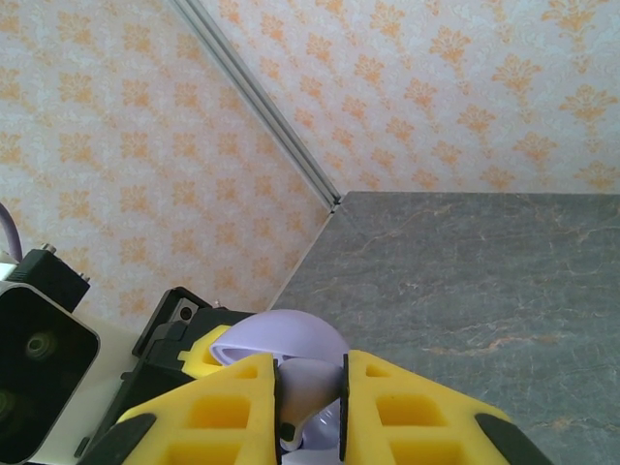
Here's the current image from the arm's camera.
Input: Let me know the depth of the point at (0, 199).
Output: ~22.0 inches
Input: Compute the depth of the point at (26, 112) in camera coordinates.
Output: ~22.5 inches
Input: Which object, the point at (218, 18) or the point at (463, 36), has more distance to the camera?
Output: the point at (218, 18)
